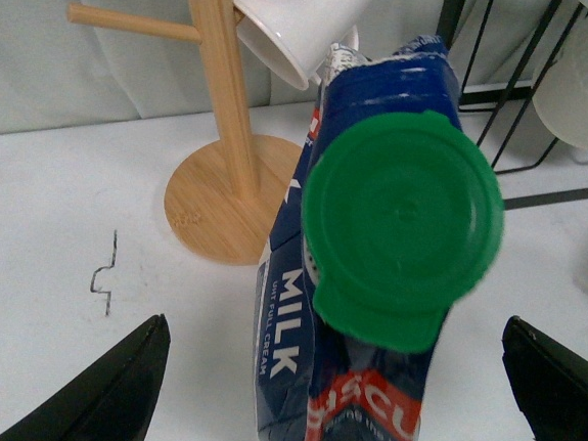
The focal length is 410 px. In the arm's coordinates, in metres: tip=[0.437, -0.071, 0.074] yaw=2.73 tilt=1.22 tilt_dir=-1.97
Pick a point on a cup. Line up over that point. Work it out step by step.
Cup: at (294, 19)
Where the gripper would land: (326, 319)
Gap right in the picture ≈ -0.009 m
Gap up in the picture ≈ 0.161 m
Picture right, in the arm's axes = (cos(yaw), sin(yaw)) = (cos(2.73), sin(2.73)) = (-0.916, 0.400)
Picture up, in the arm's axes = (-sin(yaw), cos(yaw)) = (-0.400, -0.916)
Move = gap right × picture right + gap up × picture up = -0.009 × (-0.916, 0.400) + 0.161 × (-0.400, -0.916) = (-0.056, -0.151) m
Goal = tip + move = (0.437, -0.071) + (-0.056, -0.151) = (0.381, -0.222) m
Length of the move = √((-0.056)² + (-0.151)²) = 0.161 m
Lined up before moving (within 0.02 m)? 0.161 ≥ 0.02, so no
